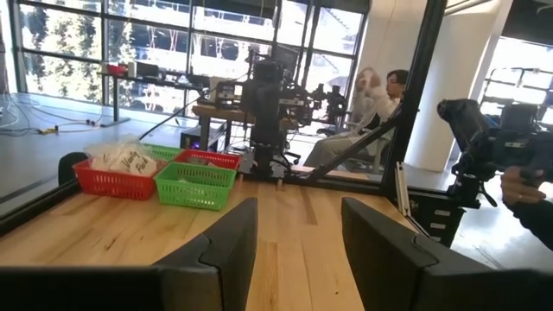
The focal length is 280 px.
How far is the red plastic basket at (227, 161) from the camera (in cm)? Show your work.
True size ≈ 15.8 cm
Edge pixels: (178, 154), (238, 163)
Apparent size = √((238 - 178)² + (163 - 154)²) = 61 px
Distance from the camera = focal length · true size / apparent size = 280 · 15.8 / 61 = 72.5 cm
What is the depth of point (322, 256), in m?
0.478
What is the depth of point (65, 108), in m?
4.198
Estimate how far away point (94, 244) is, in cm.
41.6
